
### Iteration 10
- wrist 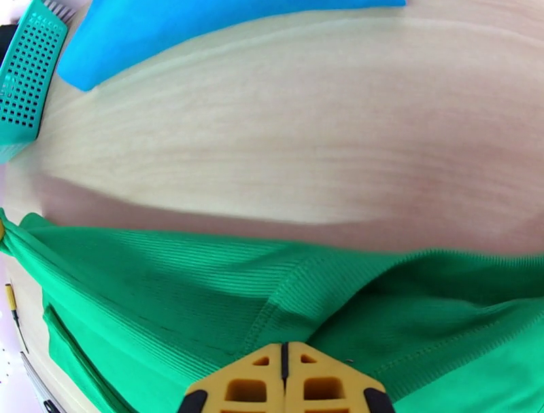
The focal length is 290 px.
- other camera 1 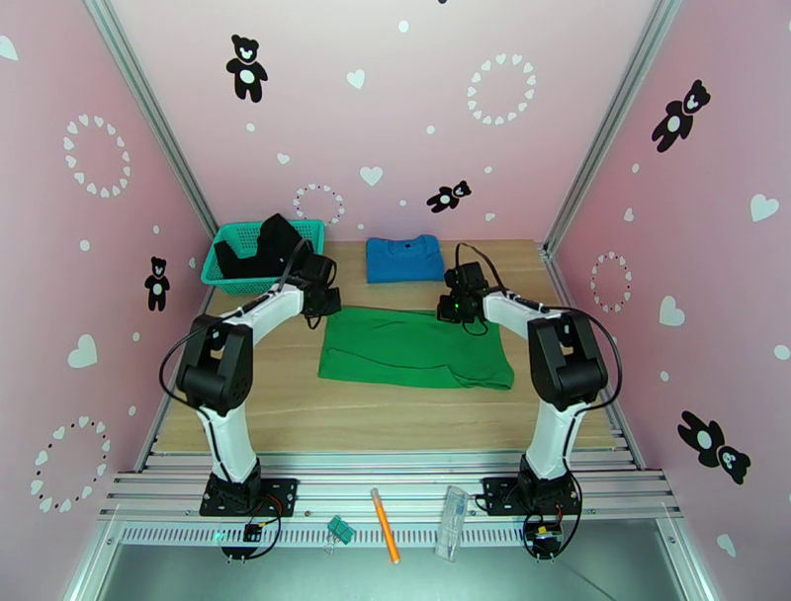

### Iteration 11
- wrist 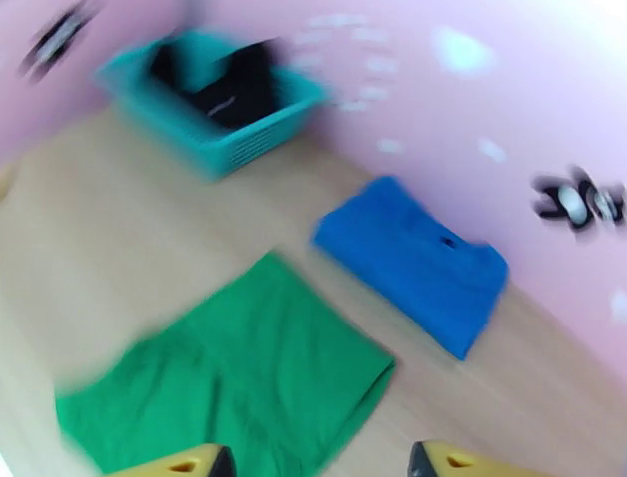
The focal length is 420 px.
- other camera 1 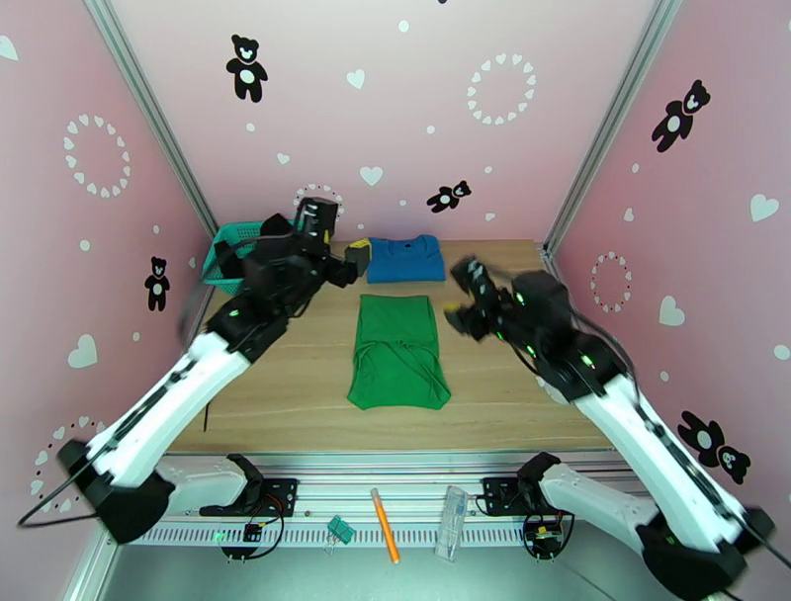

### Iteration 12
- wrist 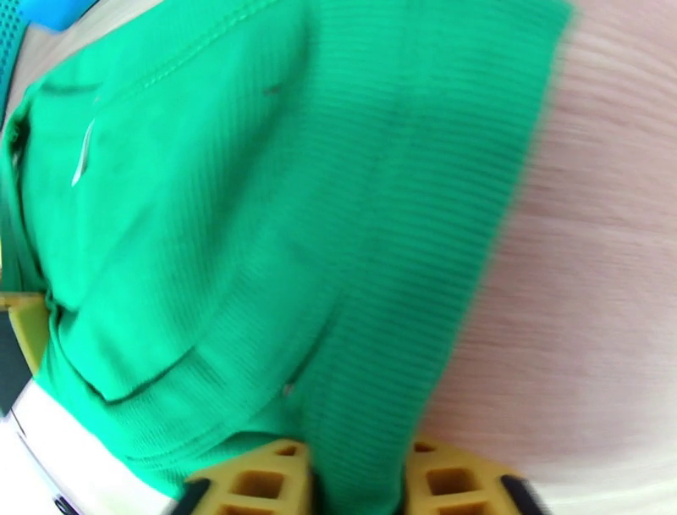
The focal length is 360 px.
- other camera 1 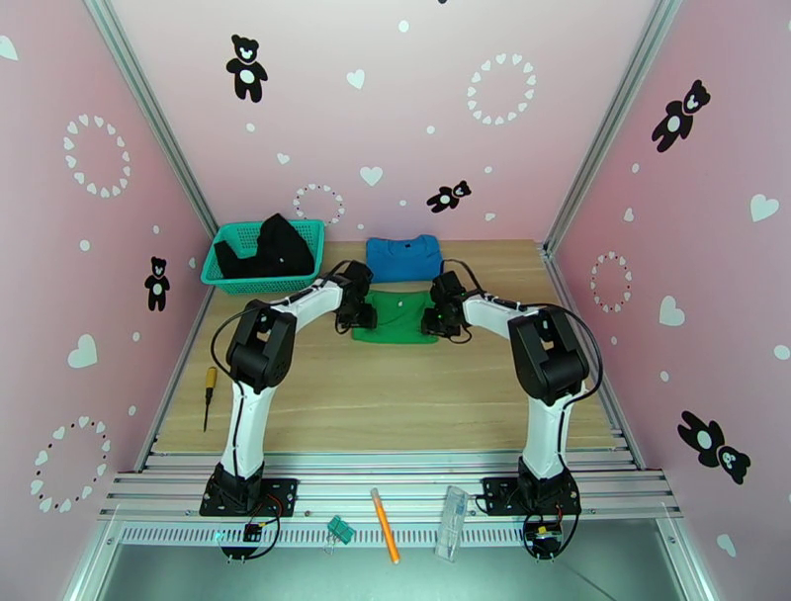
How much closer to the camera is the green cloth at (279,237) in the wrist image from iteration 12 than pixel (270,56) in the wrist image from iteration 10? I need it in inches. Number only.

2.0

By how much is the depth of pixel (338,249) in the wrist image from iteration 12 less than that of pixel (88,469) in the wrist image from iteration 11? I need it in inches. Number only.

9.9

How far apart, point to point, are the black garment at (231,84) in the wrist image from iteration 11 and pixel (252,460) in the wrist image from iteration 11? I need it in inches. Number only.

23.8

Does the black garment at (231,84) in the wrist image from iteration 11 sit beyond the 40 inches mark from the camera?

no

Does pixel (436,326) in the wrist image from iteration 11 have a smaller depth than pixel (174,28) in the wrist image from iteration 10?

no

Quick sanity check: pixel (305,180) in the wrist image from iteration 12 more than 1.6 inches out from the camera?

yes

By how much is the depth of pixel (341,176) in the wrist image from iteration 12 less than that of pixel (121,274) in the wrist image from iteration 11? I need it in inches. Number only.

16.3

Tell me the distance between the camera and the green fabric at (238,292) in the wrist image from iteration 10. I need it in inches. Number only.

4.8

